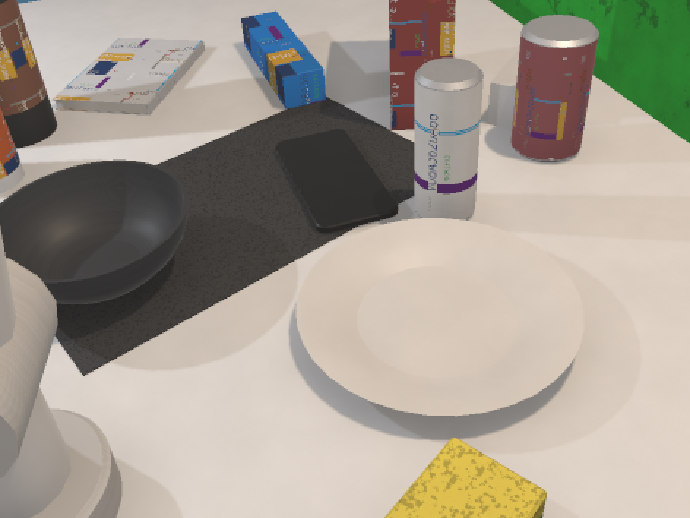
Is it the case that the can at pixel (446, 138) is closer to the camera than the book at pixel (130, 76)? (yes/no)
yes
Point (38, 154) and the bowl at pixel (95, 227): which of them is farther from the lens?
point (38, 154)
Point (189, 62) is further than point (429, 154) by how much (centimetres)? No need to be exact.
32 cm
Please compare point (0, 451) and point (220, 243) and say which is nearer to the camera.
point (0, 451)
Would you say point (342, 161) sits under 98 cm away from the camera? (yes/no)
yes
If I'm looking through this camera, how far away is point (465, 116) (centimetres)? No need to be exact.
57 cm
